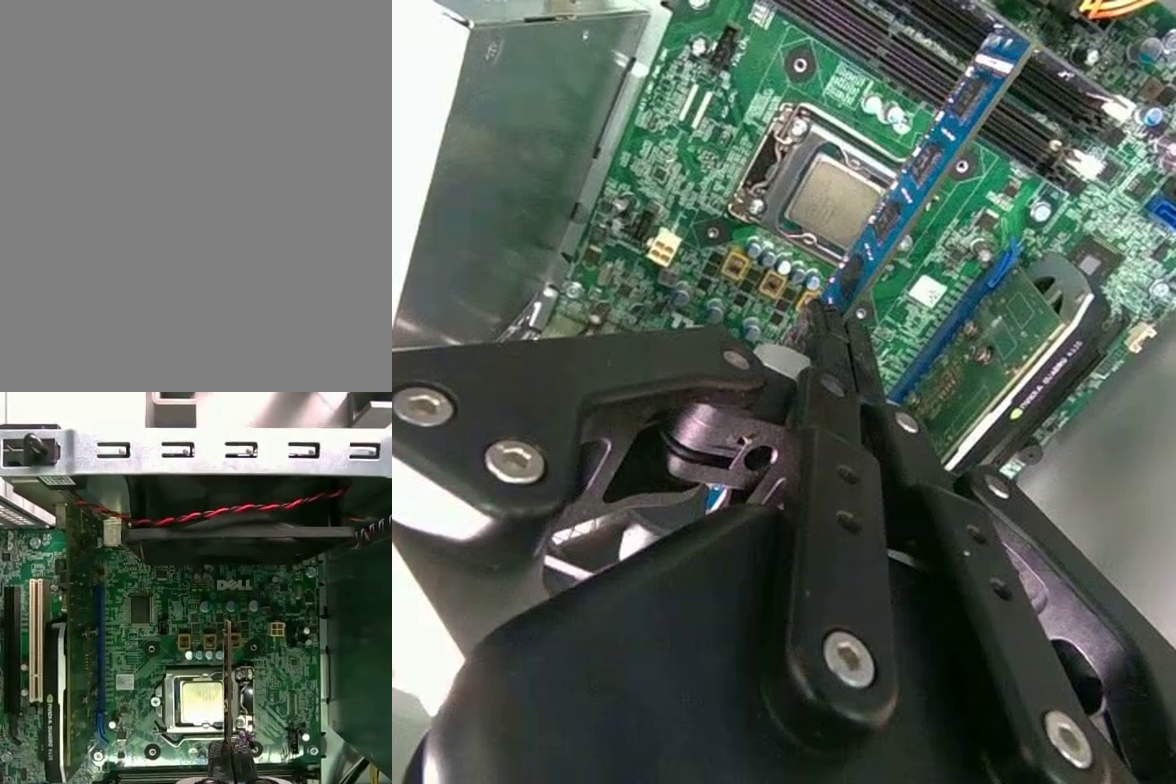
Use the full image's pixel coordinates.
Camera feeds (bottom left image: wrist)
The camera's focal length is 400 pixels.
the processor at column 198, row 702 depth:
0.28 m
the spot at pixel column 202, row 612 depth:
0.29 m
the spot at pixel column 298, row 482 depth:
0.15 m
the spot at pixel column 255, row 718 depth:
0.29 m
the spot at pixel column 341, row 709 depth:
0.27 m
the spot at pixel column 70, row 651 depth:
0.22 m
